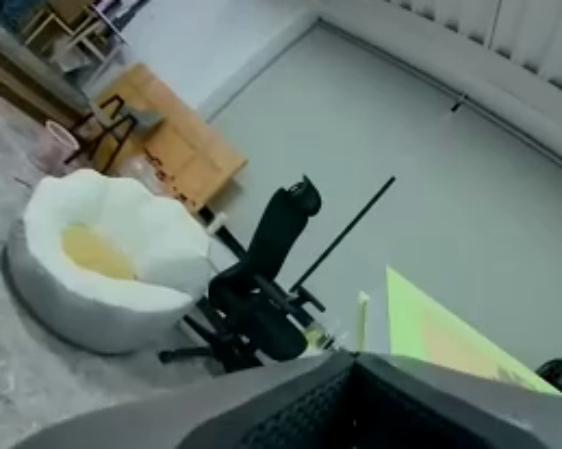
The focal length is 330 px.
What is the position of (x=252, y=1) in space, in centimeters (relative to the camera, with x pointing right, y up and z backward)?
(-37.4, 225.5, -295.0)

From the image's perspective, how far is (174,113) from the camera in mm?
2676

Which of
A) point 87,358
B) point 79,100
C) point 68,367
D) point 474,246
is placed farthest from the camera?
point 79,100

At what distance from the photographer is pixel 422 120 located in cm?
215.8

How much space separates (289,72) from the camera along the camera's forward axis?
271.5 centimetres

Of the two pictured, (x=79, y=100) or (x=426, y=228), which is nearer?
(x=426, y=228)

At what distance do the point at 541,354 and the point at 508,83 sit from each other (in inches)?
70.96

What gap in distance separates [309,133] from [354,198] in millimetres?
664

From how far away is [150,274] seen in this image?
4.429 feet

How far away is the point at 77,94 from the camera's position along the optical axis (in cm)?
284.6

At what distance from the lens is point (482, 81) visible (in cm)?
182.8

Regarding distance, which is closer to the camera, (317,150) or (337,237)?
(337,237)

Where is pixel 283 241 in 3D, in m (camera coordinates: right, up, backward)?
(0.009, -0.090, -1.695)

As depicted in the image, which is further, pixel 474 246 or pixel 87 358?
pixel 474 246

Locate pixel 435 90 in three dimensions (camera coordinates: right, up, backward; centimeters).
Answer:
(115.4, 103.9, -218.3)

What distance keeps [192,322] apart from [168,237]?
0.54 m

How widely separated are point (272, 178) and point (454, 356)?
232.7 centimetres

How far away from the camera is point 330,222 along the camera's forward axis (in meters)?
2.20

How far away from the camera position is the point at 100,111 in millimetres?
2343

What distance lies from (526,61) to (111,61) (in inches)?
148.52

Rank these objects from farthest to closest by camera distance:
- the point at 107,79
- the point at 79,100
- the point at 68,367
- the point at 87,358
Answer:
the point at 107,79 > the point at 79,100 > the point at 87,358 > the point at 68,367

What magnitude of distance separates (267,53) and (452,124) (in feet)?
5.68

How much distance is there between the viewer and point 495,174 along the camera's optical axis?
6.098 ft
